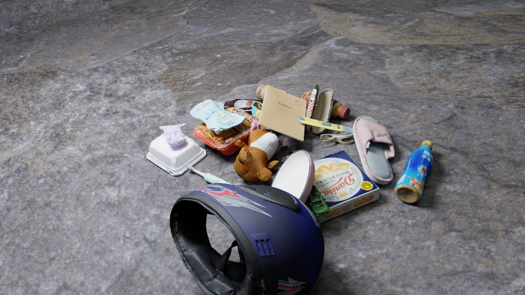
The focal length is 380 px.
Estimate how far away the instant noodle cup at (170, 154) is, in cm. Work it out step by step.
Endpoints: (155, 138), (194, 164)
True size ≈ 15.2 cm
Size in the image = √((194 − 155)² + (164 − 138)²) = 47 px
Depth = focal length × true size ÷ size in the image = 380 × 15.2 ÷ 47 = 122.9 cm
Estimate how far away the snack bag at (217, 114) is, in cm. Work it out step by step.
Endpoints: (195, 105), (234, 126)
True size ≈ 14.1 cm
Size in the image = √((234 − 195)² + (126 − 105)²) = 44 px
Depth = focal length × true size ÷ size in the image = 380 × 14.1 ÷ 44 = 121.8 cm
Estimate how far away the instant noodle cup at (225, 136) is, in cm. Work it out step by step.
Endpoints: (241, 110), (211, 147)
True size ≈ 15.6 cm
Size in the image = √((241 − 211)² + (147 − 110)²) = 48 px
Depth = focal length × true size ÷ size in the image = 380 × 15.6 ÷ 48 = 123.5 cm
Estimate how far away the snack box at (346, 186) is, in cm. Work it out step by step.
Endpoints: (316, 217), (379, 191)
True size ≈ 18.2 cm
Size in the image = √((379 − 316)² + (217 − 191)²) = 68 px
Depth = focal length × true size ÷ size in the image = 380 × 18.2 ÷ 68 = 101.7 cm
